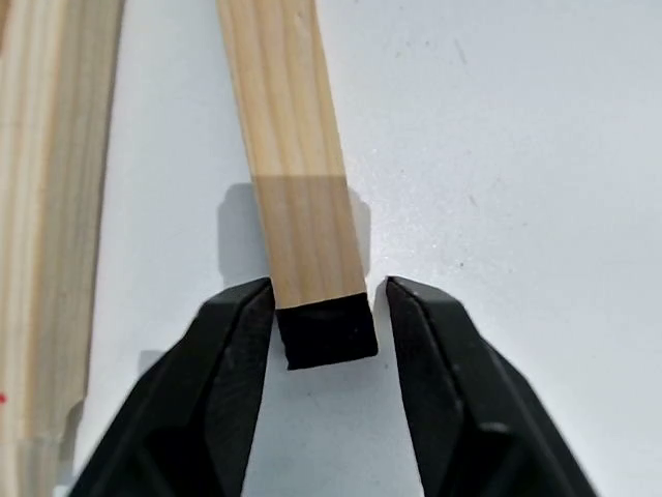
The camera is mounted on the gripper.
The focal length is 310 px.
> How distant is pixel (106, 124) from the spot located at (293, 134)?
around 6.4 cm
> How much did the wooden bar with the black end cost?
The photo doesn't show what the bar cost.
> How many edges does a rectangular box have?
Twelve edges
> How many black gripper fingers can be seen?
There are two black gripper fingers.
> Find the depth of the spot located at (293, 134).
around 9.1 cm
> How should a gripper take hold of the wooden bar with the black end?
Squeeze its two long sides
